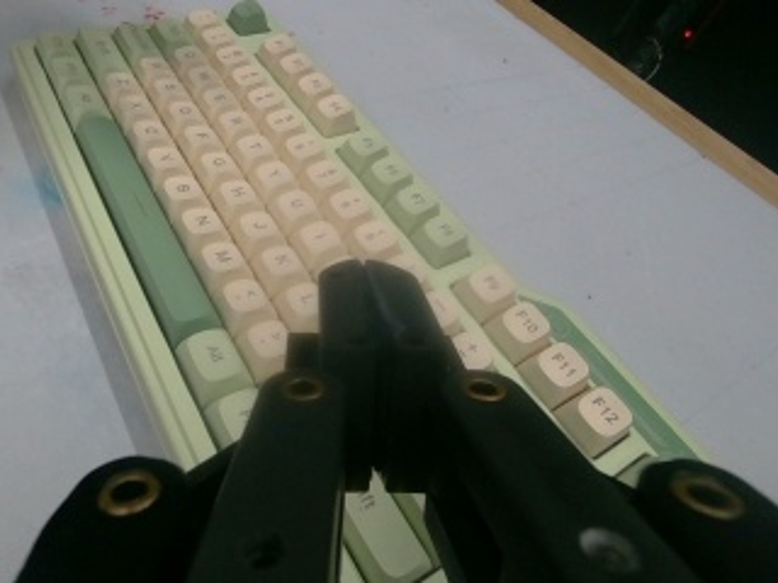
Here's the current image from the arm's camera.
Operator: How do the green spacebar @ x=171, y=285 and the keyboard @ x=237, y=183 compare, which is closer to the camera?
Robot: green spacebar
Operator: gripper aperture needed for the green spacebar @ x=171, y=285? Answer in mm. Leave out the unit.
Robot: 17
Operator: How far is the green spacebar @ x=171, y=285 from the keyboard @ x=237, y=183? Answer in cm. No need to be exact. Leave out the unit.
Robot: 6
